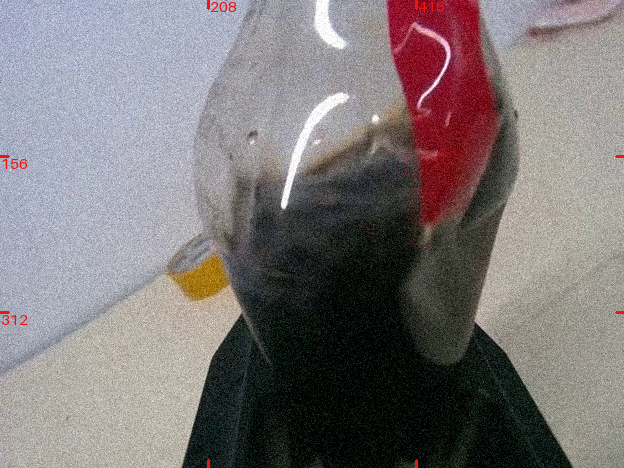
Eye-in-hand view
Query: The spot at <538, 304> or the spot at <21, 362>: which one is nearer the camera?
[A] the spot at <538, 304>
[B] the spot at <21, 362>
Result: A
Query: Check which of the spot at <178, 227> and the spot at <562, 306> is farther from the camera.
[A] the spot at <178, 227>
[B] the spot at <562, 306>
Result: A
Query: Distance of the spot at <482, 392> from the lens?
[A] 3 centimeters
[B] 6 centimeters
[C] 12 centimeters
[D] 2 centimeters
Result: B
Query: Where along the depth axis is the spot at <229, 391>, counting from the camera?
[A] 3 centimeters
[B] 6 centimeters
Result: B
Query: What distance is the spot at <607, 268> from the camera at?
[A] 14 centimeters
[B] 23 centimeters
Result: B
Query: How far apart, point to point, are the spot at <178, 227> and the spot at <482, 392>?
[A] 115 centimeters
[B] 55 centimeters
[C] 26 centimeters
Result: B
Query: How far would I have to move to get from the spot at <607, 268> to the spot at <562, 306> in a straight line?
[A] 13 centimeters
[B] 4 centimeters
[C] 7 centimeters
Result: B
